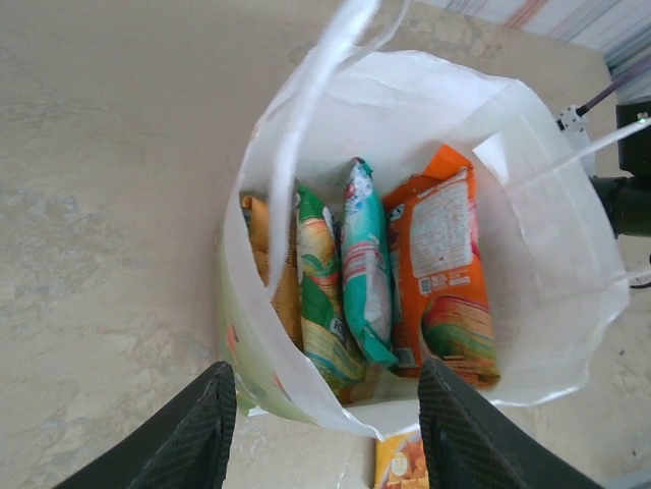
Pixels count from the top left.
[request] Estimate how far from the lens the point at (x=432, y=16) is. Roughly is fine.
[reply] 61 centimeters
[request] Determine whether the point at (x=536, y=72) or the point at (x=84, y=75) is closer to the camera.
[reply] the point at (x=84, y=75)
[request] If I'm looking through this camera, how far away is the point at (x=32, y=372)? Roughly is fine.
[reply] 31 centimeters
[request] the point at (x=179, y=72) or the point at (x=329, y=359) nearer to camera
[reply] the point at (x=329, y=359)
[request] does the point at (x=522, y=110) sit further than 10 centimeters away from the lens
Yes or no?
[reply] yes
